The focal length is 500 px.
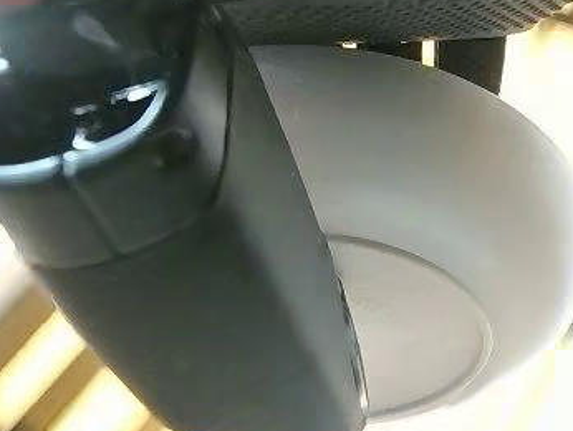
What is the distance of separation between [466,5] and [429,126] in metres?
0.027

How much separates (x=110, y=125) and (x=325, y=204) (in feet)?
0.138

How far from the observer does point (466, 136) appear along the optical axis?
90 millimetres

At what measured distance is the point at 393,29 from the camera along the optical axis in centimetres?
7.7

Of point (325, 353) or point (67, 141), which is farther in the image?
point (325, 353)

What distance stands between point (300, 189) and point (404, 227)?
0.024 m

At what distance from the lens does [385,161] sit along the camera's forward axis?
0.286ft

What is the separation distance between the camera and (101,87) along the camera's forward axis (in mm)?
55

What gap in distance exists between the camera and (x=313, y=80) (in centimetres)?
9.3

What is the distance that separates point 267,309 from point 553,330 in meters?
0.073

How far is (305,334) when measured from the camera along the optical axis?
71 mm

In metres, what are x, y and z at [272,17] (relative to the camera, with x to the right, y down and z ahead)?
(-0.002, -0.029, 0.076)

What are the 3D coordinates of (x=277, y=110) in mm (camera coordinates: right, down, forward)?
(-1, -19, 89)

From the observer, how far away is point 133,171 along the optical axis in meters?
0.051

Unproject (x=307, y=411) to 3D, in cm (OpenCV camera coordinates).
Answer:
(0.3, 3.2, 8.0)

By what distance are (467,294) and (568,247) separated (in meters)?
0.026

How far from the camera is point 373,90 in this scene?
0.090 metres

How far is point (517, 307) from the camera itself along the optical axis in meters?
0.097

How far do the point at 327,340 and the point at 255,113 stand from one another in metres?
0.036

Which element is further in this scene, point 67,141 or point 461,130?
point 461,130
